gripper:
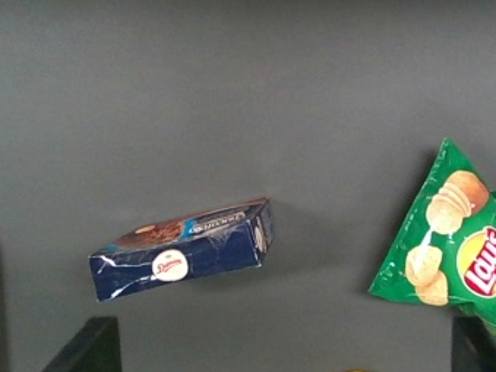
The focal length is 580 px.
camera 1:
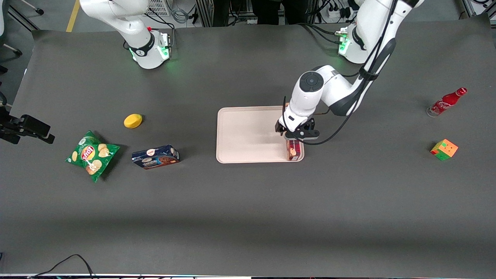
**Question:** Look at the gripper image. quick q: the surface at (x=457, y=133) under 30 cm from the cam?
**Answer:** No

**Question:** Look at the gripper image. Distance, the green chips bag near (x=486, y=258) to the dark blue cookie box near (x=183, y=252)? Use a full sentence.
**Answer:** The dark blue cookie box near (x=183, y=252) lies at a distance from the green chips bag near (x=486, y=258) of about 29.4 cm.

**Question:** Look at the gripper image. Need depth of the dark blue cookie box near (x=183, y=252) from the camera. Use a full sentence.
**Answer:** Judging by eye, the dark blue cookie box near (x=183, y=252) is 50.5 cm from the camera.

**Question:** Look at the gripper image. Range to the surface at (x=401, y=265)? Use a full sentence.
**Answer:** The camera is separated from the surface at (x=401, y=265) by 58.4 cm.

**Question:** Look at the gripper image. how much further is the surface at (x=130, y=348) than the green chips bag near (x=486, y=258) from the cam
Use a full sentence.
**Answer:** The distance from the camera to the surface at (x=130, y=348) minus the distance to the green chips bag near (x=486, y=258) comes out to 12.7 cm.

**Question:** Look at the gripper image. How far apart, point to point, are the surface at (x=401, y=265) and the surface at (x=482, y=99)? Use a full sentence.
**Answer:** A string stretched from the surface at (x=401, y=265) to the surface at (x=482, y=99) would measure 19.7 cm.

